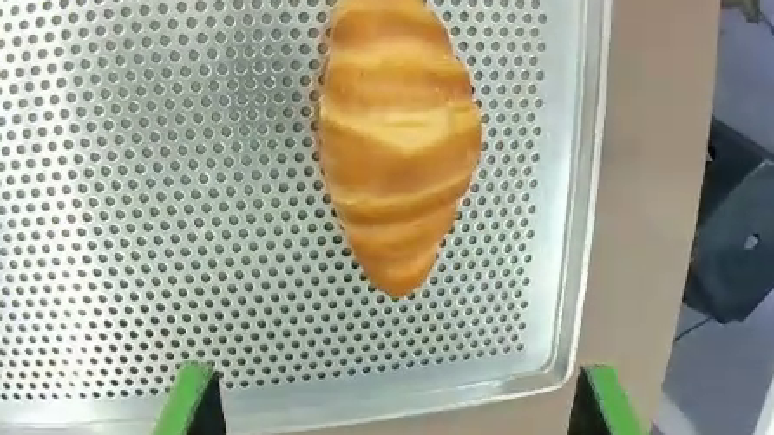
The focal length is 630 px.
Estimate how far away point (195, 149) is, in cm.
27.1
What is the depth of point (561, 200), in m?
0.321
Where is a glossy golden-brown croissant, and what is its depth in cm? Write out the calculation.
Location: (396, 129)
Edges: (317, 141), (480, 116)
Size in pixels = sqrt((480 - 317)^2 + (141 - 116)^2) = 165 px
Actual size: about 6.7 cm
Distance from the camera = focal length * actual size / size in pixels = 630 * 6.7 / 165 = 25.6 cm
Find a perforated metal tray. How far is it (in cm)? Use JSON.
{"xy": [16, 120], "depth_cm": 24.9}
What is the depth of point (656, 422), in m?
0.782
